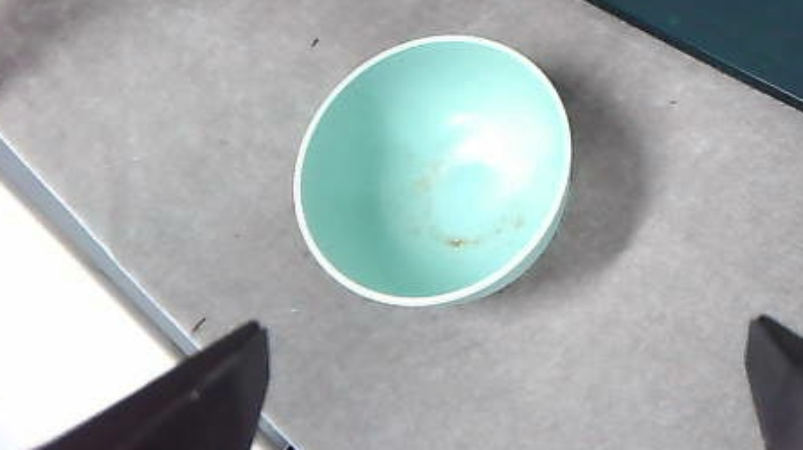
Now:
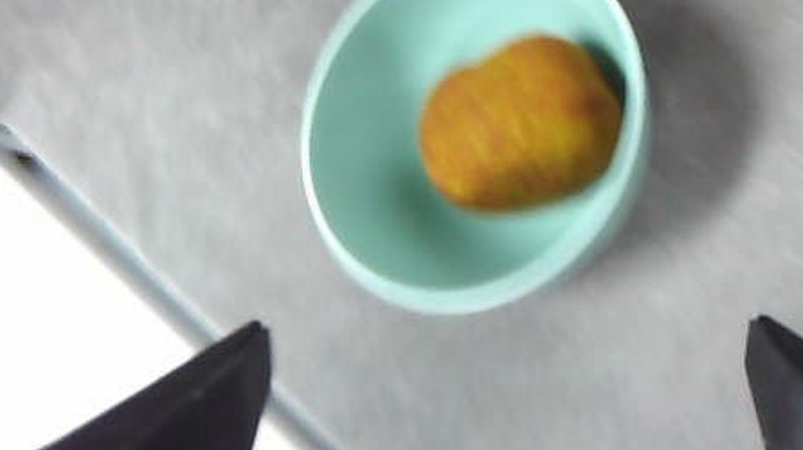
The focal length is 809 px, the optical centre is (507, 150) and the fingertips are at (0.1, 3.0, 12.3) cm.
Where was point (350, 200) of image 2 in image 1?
[324, 217]
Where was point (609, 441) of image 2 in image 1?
[501, 426]
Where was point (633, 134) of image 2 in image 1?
[557, 195]
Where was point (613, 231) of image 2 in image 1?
[529, 264]
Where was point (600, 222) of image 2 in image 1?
[520, 256]
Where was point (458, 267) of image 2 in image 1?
[402, 279]
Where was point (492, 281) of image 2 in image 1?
[430, 292]
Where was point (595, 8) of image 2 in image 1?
[540, 100]
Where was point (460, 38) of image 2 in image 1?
[432, 106]
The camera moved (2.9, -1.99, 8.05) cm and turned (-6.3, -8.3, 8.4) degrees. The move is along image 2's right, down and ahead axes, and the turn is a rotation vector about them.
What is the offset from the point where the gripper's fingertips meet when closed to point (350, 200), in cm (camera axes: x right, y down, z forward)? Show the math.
In image 1: (324, 217)
Lens distortion: small
Without the rotation = (324, 217) rotated by (6.3, 8.3, -8.4) degrees = (449, 144)
Parallax in x = 449 - 350 = 99 px
Pixels from centre = 449 - 507 = -58 px
Depth = (focal length * move right - pixels from centre * move ahead) / parallax = (809 * 2.9 - (-58) * 8.05) / 99 = (2346.1 - (-466.9)) / 99 = 2813 / 99 = 28.4 cm
Right of the camera = (x - centre x) * depth / focal length = (350 - 507) * 28.4 / 809 = -5.5 cm
Down from the camera = (y - centre y) * depth / focal length = (200 - 150) * 28.4 / 809 = 1.8 cm
From the fingertips = (right, down, depth) - fingertips = (-5.5, 1.8, 28.4) - (0.1, 3.0, 12.3) = (-5.6, -1.2, 16.1) cm
Would closing now pinch that exact spot? no
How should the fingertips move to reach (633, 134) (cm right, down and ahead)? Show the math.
In image 1: (557, 195)
Lens distortion: small
Without the rotation = (557, 195) rotated by (6.3, 8.3, -8.4) degrees = (676, 89)
Parallax in y = 89 - 134 = -45 px
Pixels from centre = 89 - 150 = -61 px
Depth = (focal length * move down - pixels from centre * move ahead) / parallax = (809 * (-1.99) - (-61) * 8.05) / (-45) = (-1609.91 - (-491.05)) / (-45) = -1118.86 / (-45) = 24.9 cm
Right of the camera = (x - centre x) * depth / focal length = (633 - 507) * 24.9 / 809 = 3.9 cm
Down from the camera = (y - centre y) * depth / focal length = (134 - 150) * 24.9 / 809 = -0.5 cm
From the fingertips = (right, down, depth) - fingertips = (3.9, -0.5, 24.9) - (0.1, 3.0, 12.3) = (3.8, -3.5, 12.6) cm
Would closing now pinch that exact spot? no
